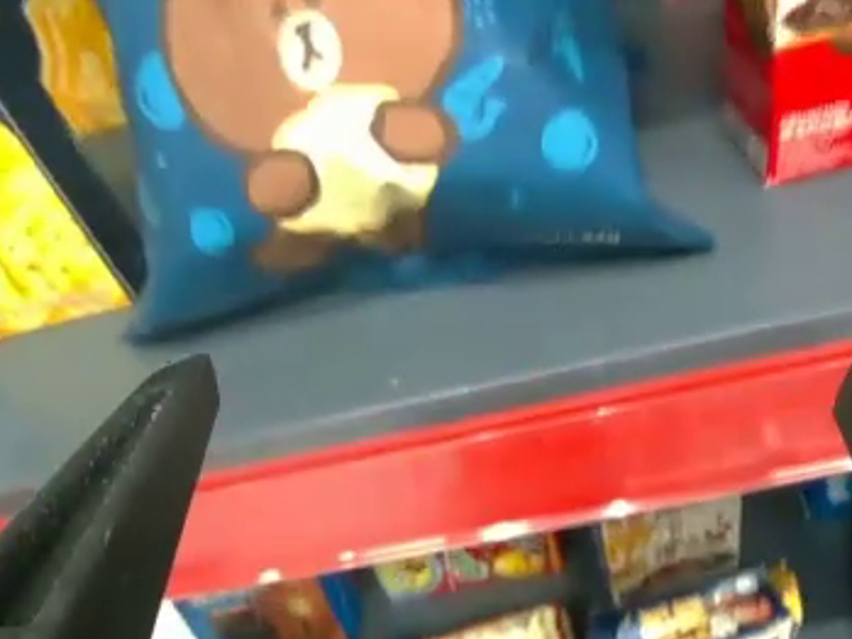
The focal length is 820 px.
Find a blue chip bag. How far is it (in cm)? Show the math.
Pixel: (384, 137)
Edges: (139, 158), (627, 102)
Size in the image = √((627 − 139)² + (158 − 102)²) = 491 px
Actual size ≈ 14.4 cm
Depth = focal length × actual size ÷ size in the image = 820 × 14.4 ÷ 491 = 24.0 cm
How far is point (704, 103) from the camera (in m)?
0.320
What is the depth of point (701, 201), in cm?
28.2
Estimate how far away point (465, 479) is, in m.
0.244
